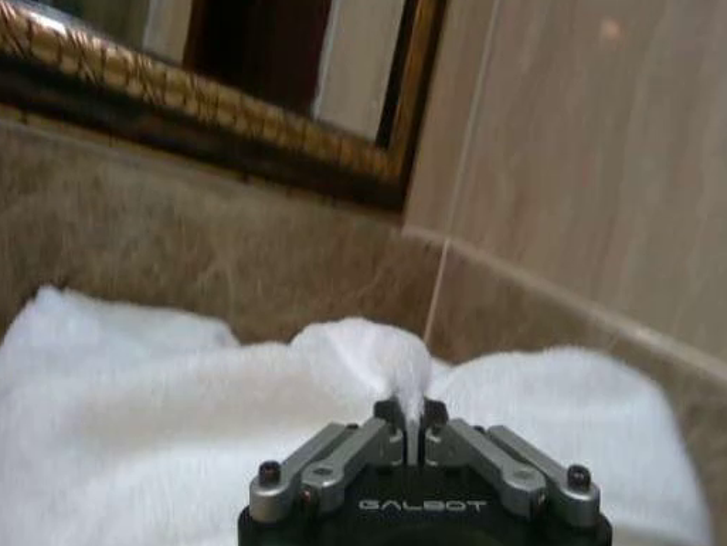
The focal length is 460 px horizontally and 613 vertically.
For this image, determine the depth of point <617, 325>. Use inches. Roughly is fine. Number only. 15
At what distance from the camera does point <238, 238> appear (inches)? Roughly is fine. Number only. 16
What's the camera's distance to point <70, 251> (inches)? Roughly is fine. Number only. 13
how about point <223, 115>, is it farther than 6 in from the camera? yes
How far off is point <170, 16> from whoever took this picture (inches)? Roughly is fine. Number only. 60
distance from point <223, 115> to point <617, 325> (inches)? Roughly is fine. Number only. 14
